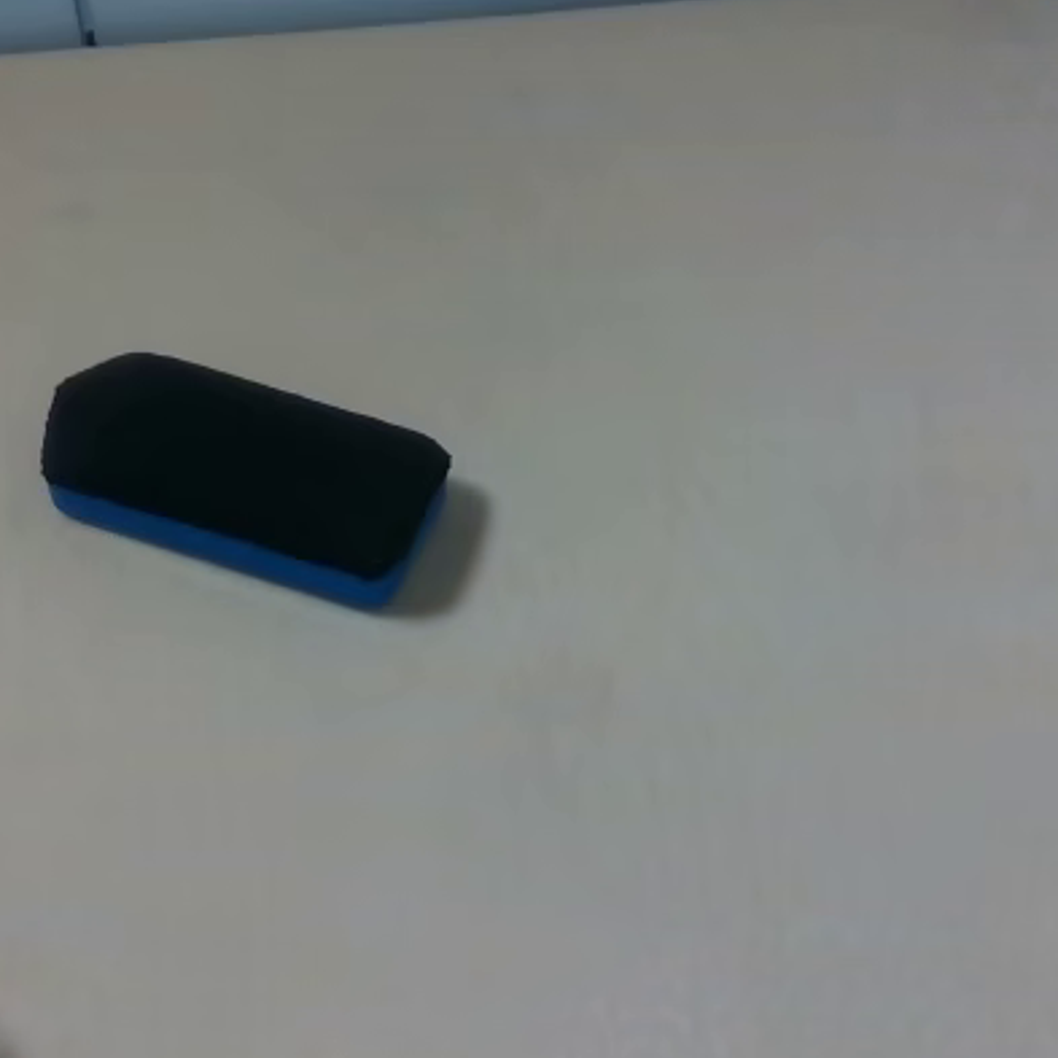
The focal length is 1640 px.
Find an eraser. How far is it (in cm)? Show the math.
Position in the image: (249, 477)
Edges: (49, 416), (427, 533)
Span in pixels = sqrt((427 - 49)^2 + (533 - 416)^2) = 396 px
True span: about 11.9 cm
Distance from the camera = focal length * true span / span in pixels = 1640 * 11.9 / 396 = 49.3 cm
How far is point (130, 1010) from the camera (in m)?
0.396
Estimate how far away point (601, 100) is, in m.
0.648
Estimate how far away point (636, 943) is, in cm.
40.9
